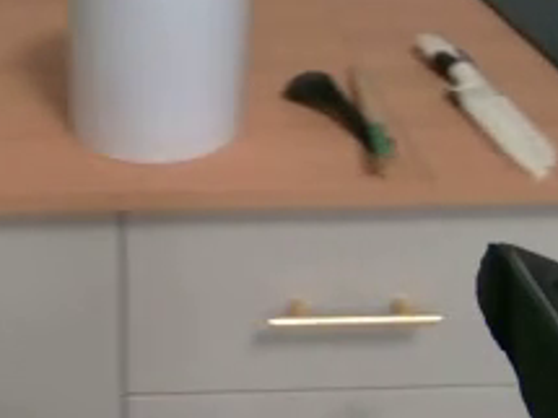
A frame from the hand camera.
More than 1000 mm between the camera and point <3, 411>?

no

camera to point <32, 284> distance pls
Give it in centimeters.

65.4 cm

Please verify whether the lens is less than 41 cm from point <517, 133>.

no

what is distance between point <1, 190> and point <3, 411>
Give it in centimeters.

24.4 cm

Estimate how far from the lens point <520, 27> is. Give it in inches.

37.5 in

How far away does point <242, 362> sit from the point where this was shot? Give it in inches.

29.0 in

